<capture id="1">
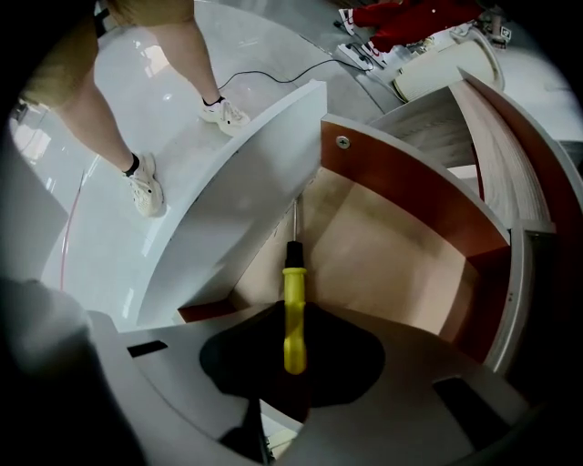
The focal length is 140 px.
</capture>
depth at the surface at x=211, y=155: 14.1 inches
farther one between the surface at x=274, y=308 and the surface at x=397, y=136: the surface at x=397, y=136
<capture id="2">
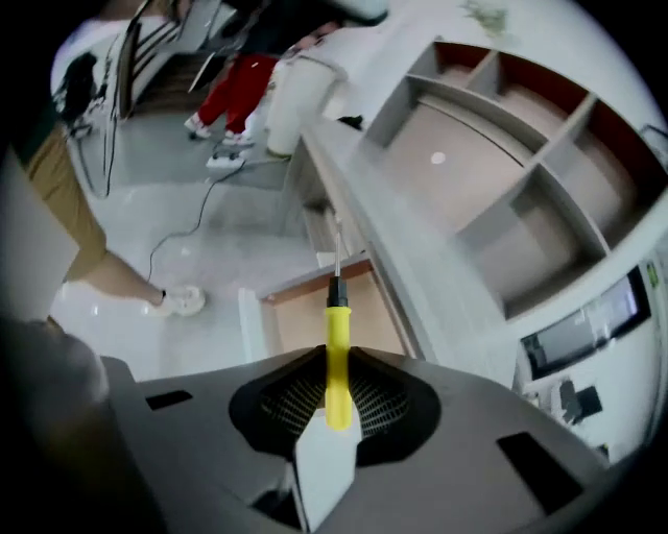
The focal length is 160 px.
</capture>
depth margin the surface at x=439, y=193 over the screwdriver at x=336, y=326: 16.2 inches
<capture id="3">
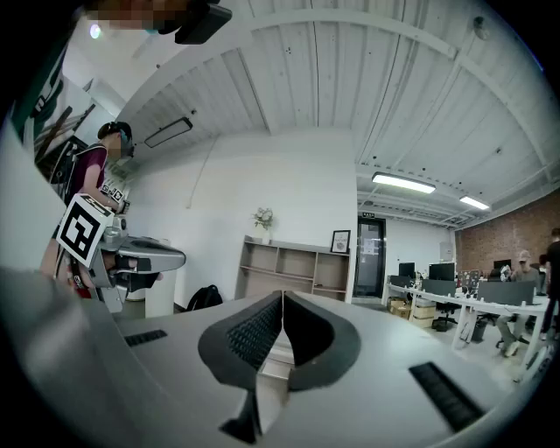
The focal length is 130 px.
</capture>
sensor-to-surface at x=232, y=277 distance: 44.6 inches
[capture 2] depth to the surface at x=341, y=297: 4.4 inches
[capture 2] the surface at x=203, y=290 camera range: 18.6 inches
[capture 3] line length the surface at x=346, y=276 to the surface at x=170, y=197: 91.4 inches
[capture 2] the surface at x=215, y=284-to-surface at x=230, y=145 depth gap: 4.1 inches
